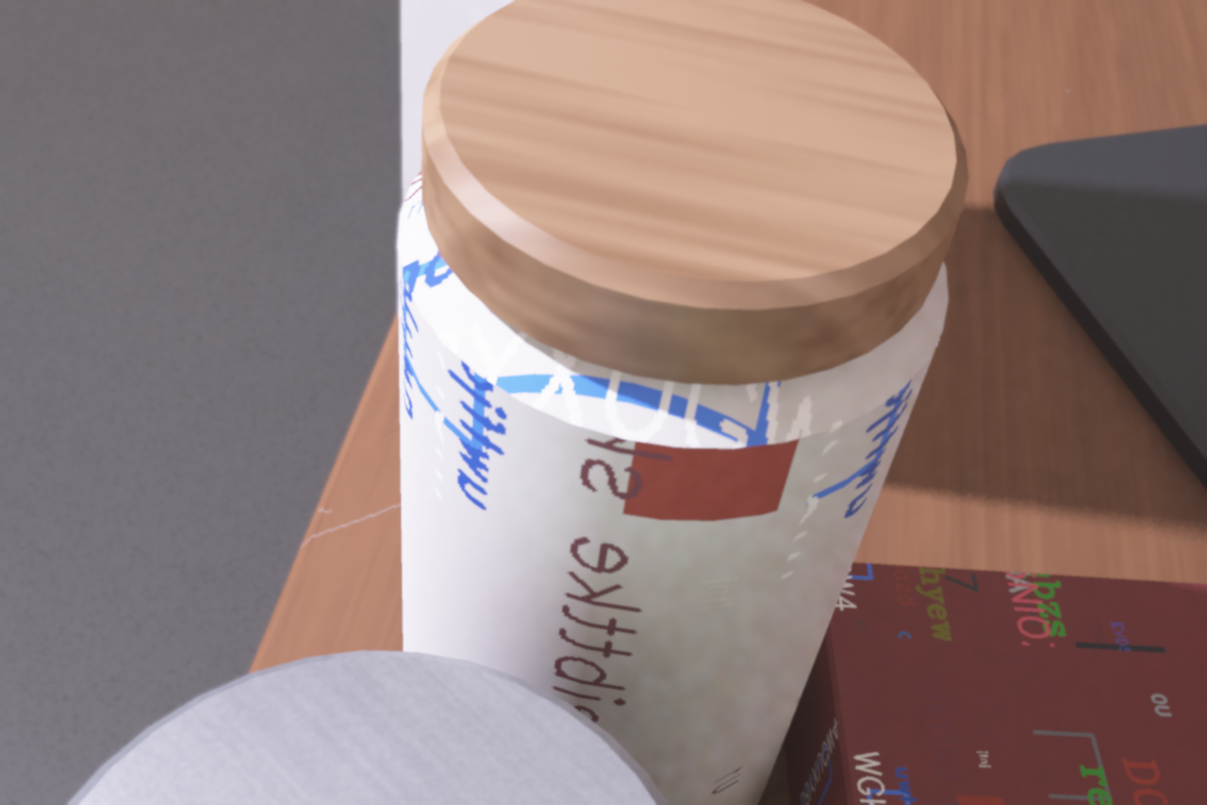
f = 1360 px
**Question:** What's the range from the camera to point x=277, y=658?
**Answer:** around 0.265 meters

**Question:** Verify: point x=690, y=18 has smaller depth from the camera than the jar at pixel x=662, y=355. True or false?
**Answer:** false

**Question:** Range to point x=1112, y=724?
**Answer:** around 0.228 meters

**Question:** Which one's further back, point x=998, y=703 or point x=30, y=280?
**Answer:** point x=30, y=280

